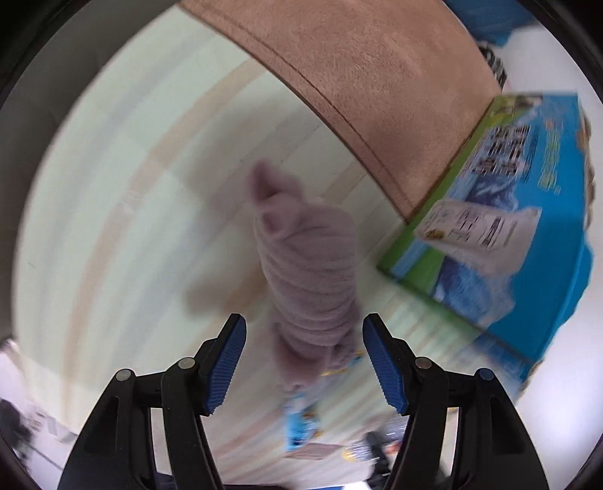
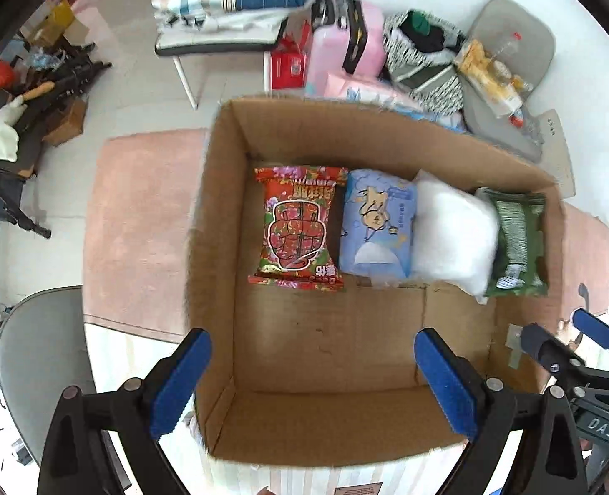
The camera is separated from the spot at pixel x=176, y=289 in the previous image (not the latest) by 104 mm.
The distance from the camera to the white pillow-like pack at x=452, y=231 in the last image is 209 mm.
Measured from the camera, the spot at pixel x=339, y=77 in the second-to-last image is 98 mm away.
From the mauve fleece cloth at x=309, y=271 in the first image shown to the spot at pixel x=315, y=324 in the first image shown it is 24 mm.
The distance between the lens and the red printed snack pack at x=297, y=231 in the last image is 217 mm.
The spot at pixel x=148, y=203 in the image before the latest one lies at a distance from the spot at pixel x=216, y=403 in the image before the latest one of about 90 mm.
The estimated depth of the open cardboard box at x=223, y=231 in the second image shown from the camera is 192 mm.
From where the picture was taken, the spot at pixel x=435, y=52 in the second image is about 603 mm away.
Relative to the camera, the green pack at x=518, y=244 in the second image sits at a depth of 195 mm.
